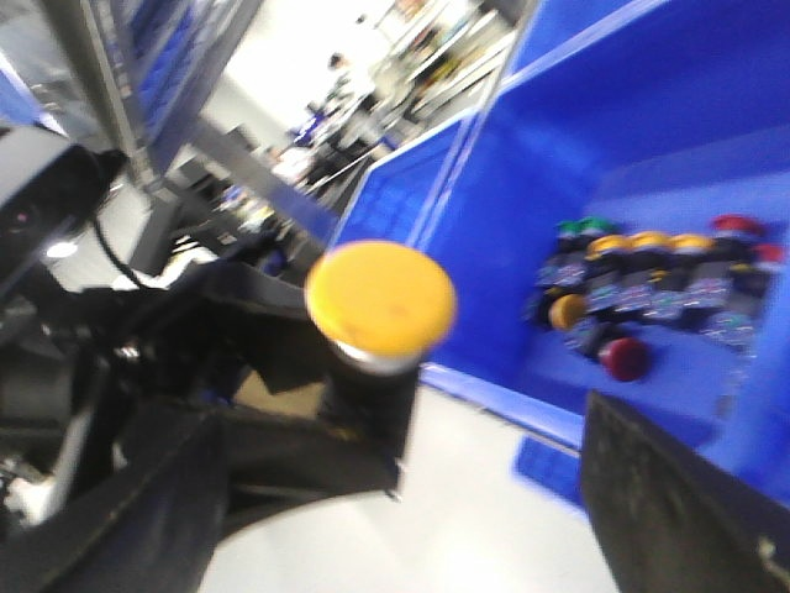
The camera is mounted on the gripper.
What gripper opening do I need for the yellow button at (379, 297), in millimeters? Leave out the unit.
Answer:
38
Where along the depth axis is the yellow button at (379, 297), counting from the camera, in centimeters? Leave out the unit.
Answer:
14.6
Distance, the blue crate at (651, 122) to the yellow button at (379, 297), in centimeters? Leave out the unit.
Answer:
53.1
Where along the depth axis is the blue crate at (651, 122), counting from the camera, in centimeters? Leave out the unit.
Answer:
58.9
